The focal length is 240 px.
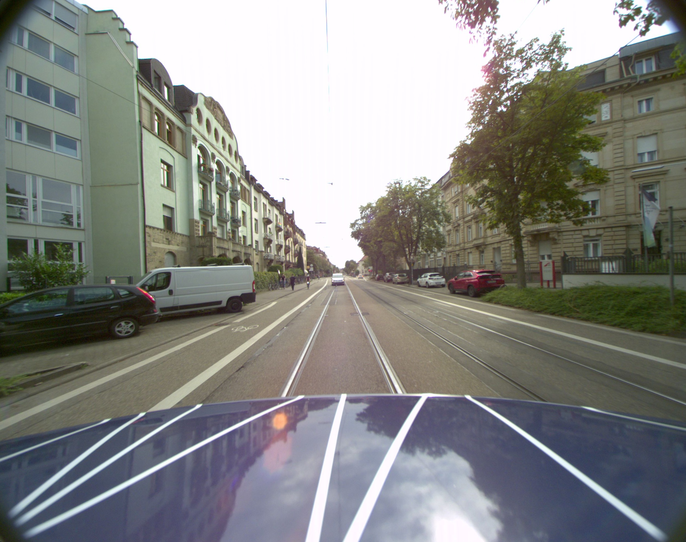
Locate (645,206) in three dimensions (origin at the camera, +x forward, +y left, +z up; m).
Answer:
(12.22, -15.30, 3.39)

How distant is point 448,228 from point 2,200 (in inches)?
1783

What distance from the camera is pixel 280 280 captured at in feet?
102

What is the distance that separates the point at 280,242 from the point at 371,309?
43.4 meters

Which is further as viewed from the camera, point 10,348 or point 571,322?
point 571,322

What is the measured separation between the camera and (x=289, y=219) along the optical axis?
2575 inches

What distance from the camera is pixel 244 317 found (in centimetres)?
1073

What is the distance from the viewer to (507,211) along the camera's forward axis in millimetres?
12693

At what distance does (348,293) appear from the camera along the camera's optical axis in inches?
824

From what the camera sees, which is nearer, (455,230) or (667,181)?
(667,181)

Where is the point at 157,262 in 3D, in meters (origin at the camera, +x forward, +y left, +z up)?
(17.60, 13.61, 0.80)

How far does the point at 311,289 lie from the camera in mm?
27258

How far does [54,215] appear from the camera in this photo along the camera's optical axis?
16984mm

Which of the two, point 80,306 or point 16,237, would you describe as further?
point 16,237

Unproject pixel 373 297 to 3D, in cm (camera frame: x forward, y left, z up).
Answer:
(1680, -203, -168)

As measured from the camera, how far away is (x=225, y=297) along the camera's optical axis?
10.8 metres

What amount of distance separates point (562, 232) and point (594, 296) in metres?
18.0

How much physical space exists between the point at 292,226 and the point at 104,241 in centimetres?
5246

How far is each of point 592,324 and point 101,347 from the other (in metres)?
14.2

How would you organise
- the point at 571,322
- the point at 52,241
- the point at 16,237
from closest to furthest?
the point at 571,322 < the point at 16,237 < the point at 52,241

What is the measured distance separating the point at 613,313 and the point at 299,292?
20957 millimetres

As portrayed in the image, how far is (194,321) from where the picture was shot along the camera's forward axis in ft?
33.3

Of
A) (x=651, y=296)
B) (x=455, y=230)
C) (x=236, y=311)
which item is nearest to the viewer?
(x=651, y=296)
